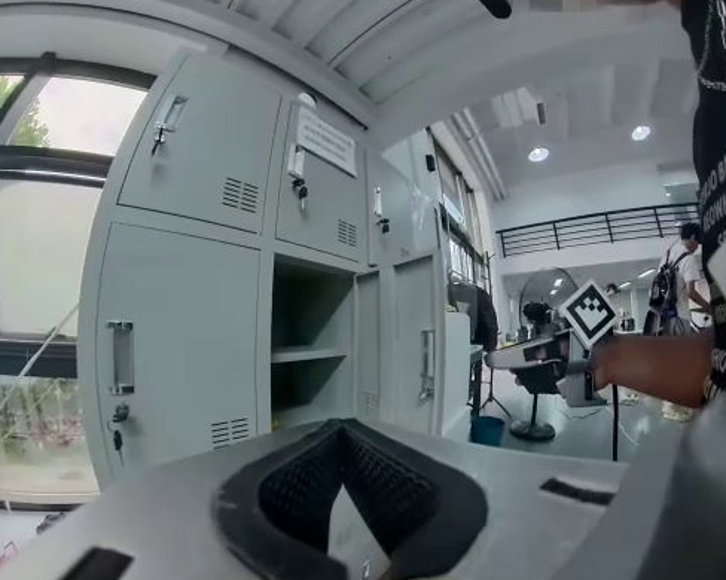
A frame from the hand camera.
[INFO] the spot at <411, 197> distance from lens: 0.934 m.
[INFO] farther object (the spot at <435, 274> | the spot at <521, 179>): The spot at <521, 179>.
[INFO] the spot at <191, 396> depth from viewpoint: 0.274 m.
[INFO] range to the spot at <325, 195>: 0.558 m.
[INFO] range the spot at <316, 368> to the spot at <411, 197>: 0.784 m.
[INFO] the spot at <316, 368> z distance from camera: 0.701 m.
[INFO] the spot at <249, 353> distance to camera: 0.364 m.
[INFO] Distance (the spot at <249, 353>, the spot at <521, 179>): 8.040 m.
